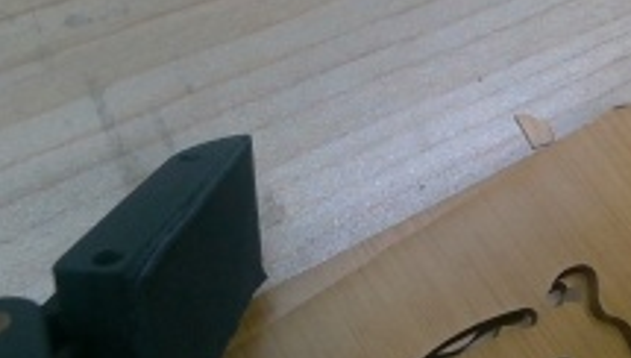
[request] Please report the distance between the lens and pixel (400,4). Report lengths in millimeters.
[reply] 143 millimeters
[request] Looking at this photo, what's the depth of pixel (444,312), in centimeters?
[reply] 11.1 centimeters
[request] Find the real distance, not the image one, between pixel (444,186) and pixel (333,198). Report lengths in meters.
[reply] 0.023 meters
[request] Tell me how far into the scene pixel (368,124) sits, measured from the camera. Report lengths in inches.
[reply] 5.2 inches
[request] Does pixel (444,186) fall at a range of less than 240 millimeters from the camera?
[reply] yes
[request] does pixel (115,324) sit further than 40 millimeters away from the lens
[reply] yes
